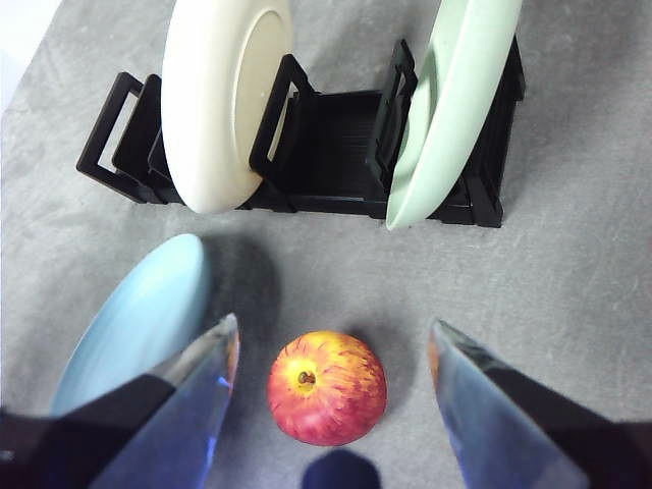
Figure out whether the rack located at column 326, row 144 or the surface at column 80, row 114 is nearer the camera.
rack located at column 326, row 144
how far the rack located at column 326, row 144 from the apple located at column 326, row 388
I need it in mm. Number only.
232
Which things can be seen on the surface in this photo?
Apple, black rack, white, green and blue dishes
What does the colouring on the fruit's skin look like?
It is red with yellow patches and streaks around the stem.
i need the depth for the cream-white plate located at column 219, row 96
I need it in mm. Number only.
282
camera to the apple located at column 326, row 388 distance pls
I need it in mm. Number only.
269
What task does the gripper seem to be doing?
Reaching to pick something up
